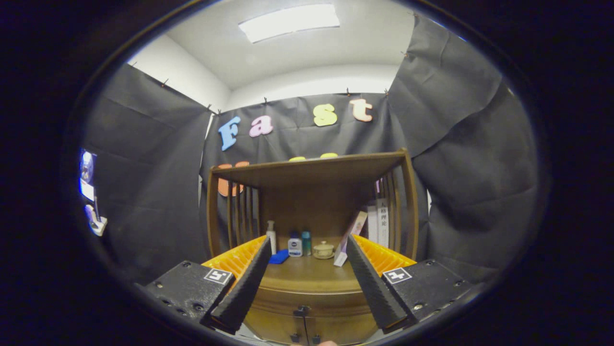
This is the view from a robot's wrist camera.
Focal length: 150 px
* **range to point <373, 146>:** 103.8 cm
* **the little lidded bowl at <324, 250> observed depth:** 53.8 cm
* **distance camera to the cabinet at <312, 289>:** 29.9 cm
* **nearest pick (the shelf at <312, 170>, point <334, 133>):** The shelf at <312, 170>
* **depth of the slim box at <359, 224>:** 46.6 cm
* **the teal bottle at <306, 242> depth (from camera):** 60.2 cm
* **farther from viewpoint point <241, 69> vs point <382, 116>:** Point <241, 69>
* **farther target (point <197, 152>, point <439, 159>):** Point <197, 152>
